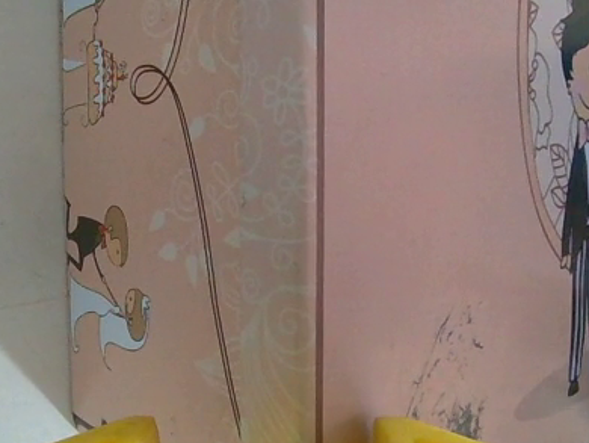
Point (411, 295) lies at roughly 10.0 centimeters from the camera.
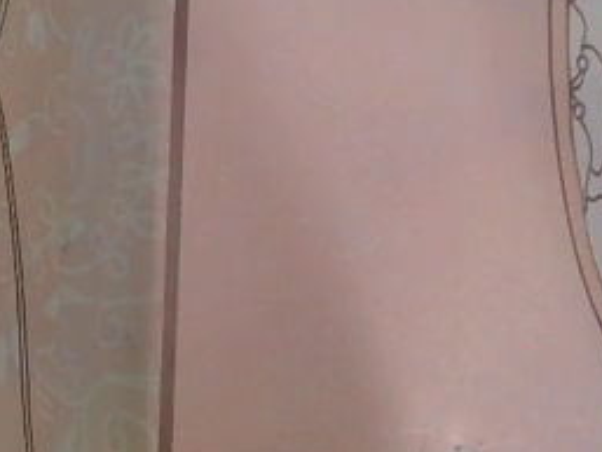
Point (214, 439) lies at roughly 8.5 centimeters from the camera.
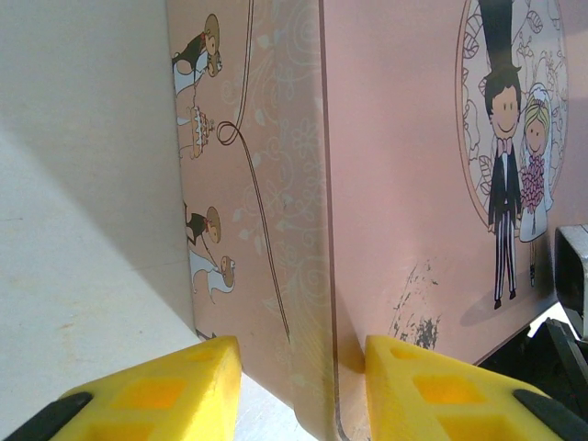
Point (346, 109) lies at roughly 8.8 centimeters from the camera.
